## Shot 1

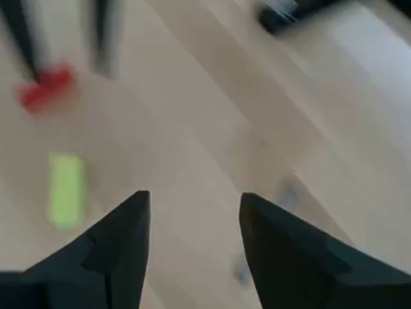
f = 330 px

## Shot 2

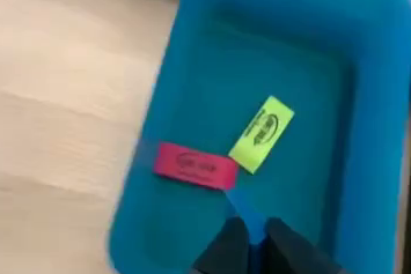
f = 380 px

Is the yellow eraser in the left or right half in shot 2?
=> Right.
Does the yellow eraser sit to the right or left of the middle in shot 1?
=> Left.
